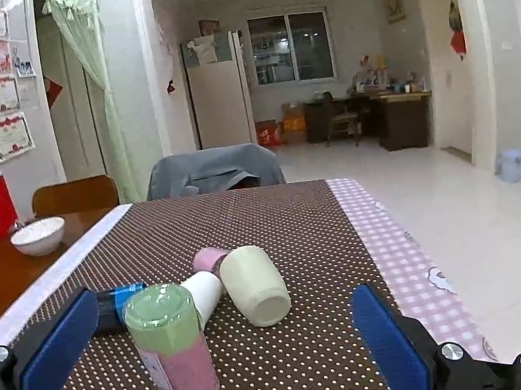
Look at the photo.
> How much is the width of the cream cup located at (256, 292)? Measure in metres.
approximately 0.071 m
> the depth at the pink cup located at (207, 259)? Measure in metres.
approximately 0.486 m
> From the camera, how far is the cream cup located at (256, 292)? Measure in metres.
approximately 0.377 m
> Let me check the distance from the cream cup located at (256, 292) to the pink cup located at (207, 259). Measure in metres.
approximately 0.129 m
